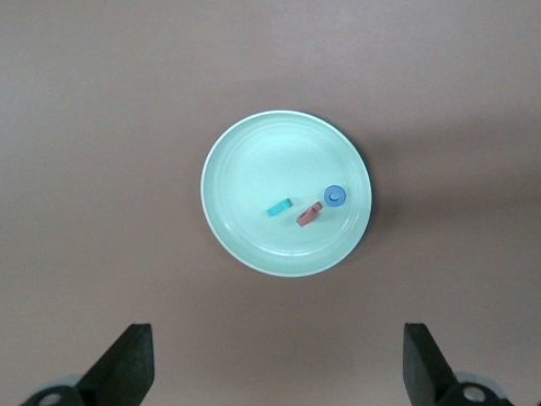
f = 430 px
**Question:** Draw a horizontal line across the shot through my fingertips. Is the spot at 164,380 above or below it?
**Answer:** below

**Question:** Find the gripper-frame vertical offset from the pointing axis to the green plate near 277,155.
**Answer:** up by 2.0 in

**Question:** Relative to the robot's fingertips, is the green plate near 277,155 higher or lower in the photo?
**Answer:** higher

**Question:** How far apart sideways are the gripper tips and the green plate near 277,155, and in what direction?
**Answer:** left by 1.0 in

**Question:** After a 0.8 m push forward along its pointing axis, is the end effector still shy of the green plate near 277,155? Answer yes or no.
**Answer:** no

